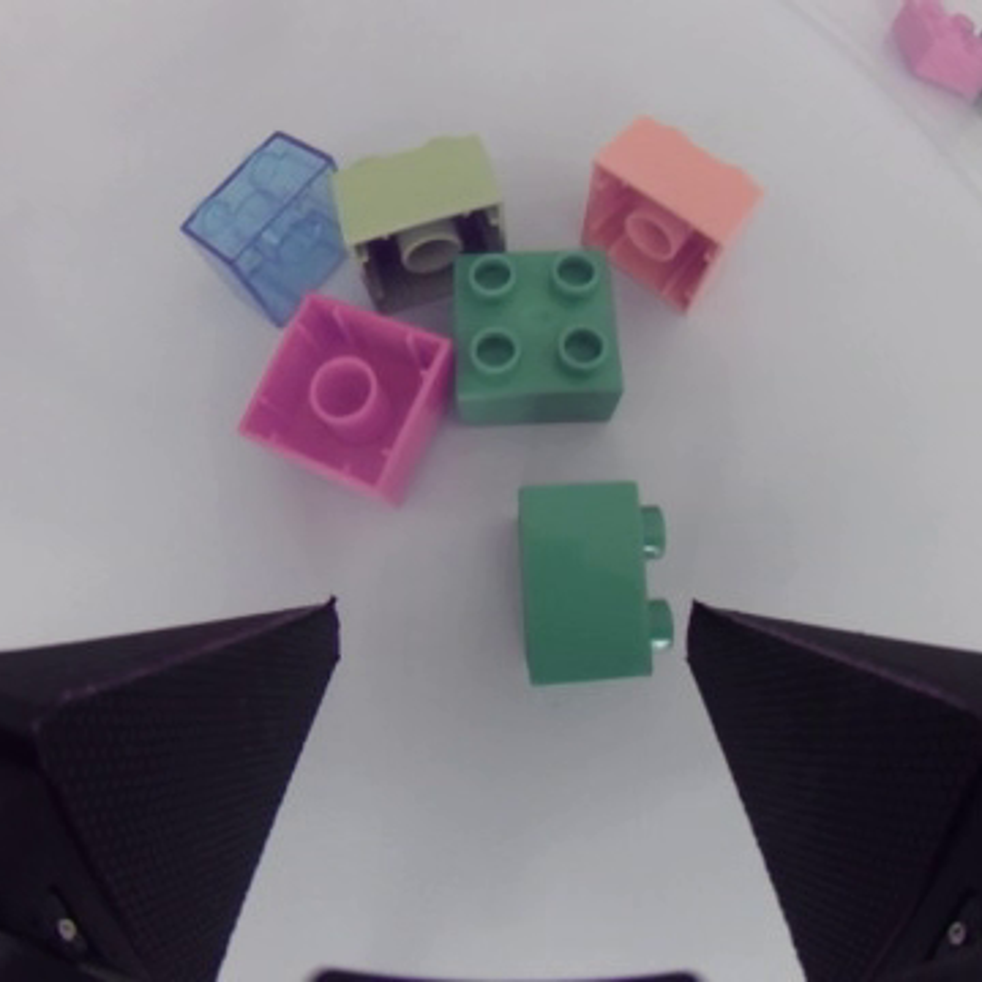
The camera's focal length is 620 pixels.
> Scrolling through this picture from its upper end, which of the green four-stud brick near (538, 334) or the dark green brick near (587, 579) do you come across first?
the green four-stud brick
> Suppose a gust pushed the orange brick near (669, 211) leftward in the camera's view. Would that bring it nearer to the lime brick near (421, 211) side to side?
yes
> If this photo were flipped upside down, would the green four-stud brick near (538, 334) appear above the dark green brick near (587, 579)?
no
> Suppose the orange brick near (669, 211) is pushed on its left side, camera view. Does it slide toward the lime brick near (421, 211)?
no
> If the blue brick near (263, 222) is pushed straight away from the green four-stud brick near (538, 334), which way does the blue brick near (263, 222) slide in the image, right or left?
left
